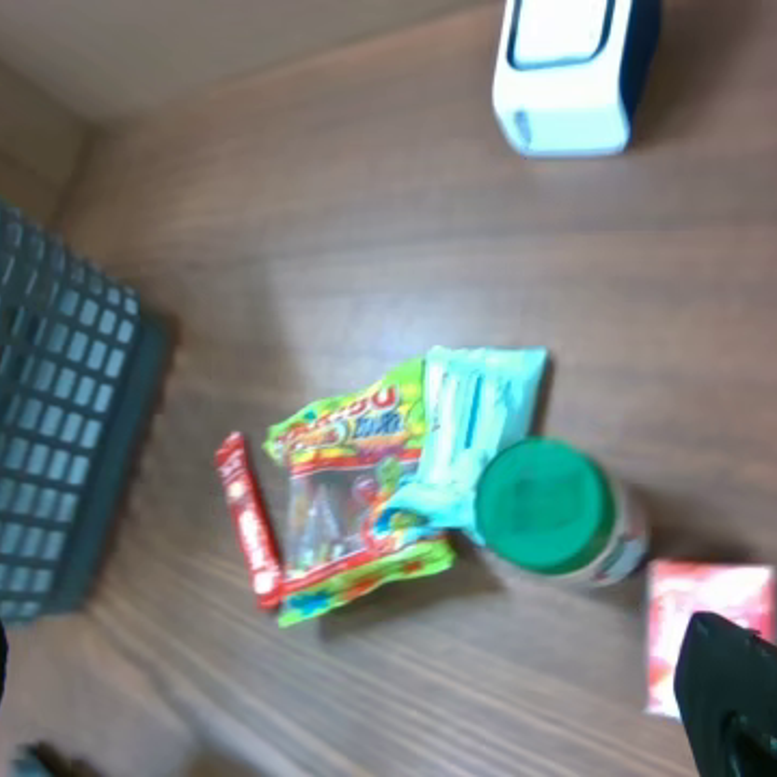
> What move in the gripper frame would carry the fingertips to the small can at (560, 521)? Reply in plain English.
You'd move 0.103 m to the right, 0.126 m down and 0.205 m forward.
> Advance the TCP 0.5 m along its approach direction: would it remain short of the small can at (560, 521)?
No
